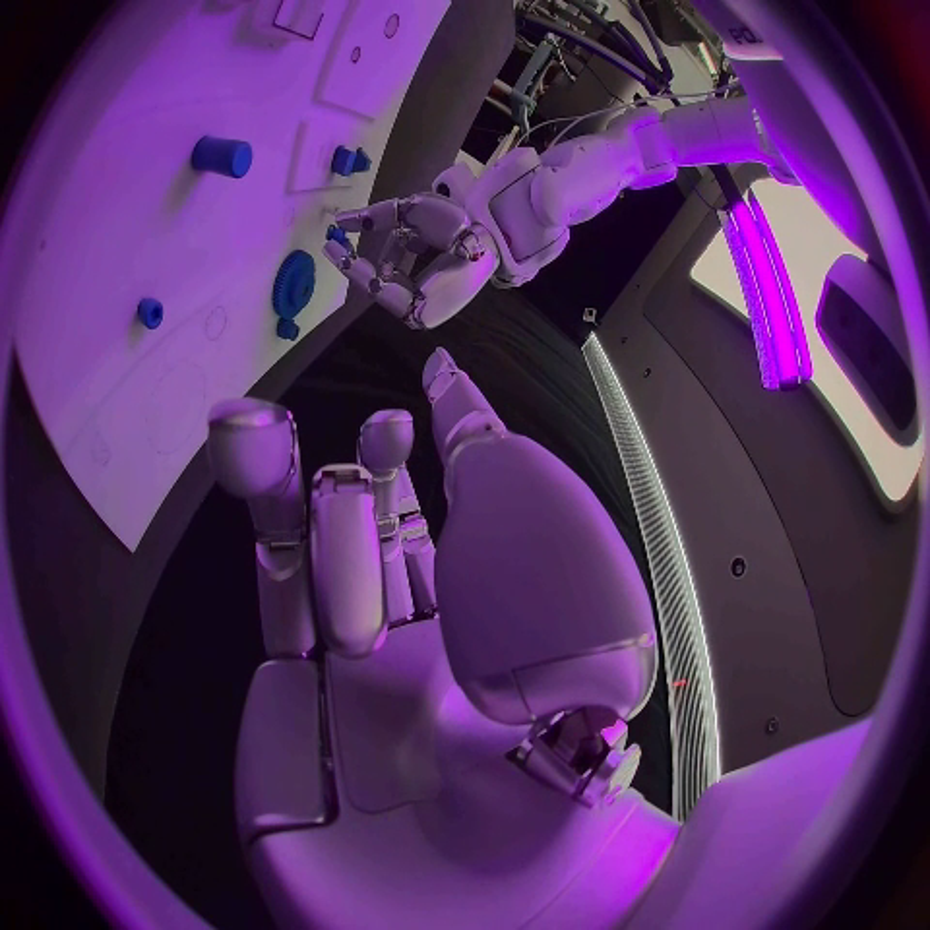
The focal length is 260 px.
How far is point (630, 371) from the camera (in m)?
2.262
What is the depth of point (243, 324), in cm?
17.7
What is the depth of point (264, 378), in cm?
25.8
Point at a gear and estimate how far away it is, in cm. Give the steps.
Position in the image: (293, 287)
Edges: (289, 319), (298, 250)
Apparent size = √((298 - 289)² + (319 - 250)²) = 70 px
Real size ≈ 6.0 cm
Distance from the camera = focal length · real size / apparent size = 260 · 6.0 / 70 = 22.3 cm
